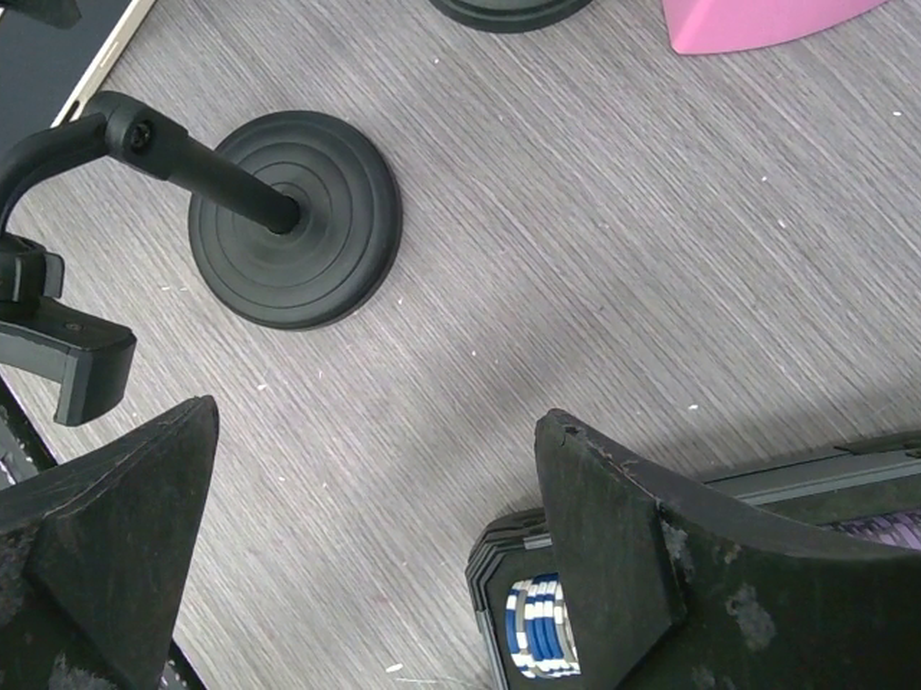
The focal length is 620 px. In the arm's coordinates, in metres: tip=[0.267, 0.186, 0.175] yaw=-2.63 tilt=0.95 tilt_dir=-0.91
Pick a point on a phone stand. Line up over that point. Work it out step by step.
Phone stand: pixel (294, 226)
Where the gripper would land: (445, 396)
Gap right in the image ≈ -0.073 m
Gap up in the image ≈ 0.085 m
Image right, in the arm's axes = (cos(yaw), sin(yaw)) = (cos(-2.63), sin(-2.63)) = (-0.872, -0.490)
Image up, in the arm's axes = (-sin(yaw), cos(yaw)) = (0.490, -0.872)
Move = gap right × image right + gap up × image up = -0.073 × (-0.872, -0.490) + 0.085 × (0.490, -0.872) = (0.105, -0.038) m
Goal = tip + move = (0.267, 0.186) + (0.105, -0.038) = (0.372, 0.148) m
Distance to move = √(0.105² + (-0.038)²) = 0.112 m
Already lined up (within 0.02 m)? 0.112 ≥ 0.02, so no
